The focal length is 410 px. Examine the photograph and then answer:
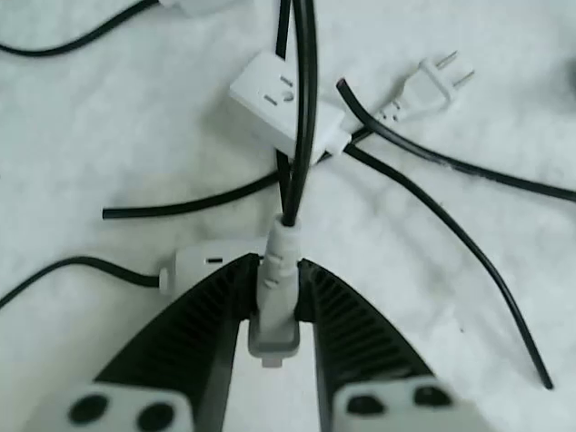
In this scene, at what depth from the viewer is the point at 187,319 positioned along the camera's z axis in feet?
0.338

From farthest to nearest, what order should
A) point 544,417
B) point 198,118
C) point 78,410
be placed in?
point 198,118 > point 544,417 > point 78,410

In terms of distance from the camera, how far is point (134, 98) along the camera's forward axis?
21.3 cm

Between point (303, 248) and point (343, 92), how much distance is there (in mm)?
72

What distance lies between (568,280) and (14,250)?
0.251 m

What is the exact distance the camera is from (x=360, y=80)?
0.675 ft

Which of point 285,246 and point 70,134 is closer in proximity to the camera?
point 285,246

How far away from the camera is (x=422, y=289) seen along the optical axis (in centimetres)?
18.1

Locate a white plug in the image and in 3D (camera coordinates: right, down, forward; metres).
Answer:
(273,312), at (-0.004, 0.028, 0.120)

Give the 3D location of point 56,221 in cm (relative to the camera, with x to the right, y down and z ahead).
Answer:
(-11.2, 0.3, 20.0)

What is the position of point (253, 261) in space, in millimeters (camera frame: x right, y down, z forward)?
(-11, 15, 133)

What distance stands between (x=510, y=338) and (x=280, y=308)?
111 mm

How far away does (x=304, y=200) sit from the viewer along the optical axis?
0.635ft

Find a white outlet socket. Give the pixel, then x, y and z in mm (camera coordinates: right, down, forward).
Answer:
(281,101), at (-3, -51, 182)

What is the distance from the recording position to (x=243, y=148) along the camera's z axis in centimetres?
20.2

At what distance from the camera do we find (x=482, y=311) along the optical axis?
176 mm

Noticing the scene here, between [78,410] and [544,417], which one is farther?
[544,417]

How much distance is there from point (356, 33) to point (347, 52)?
0.012 metres

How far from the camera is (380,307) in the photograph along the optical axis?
18.0 cm
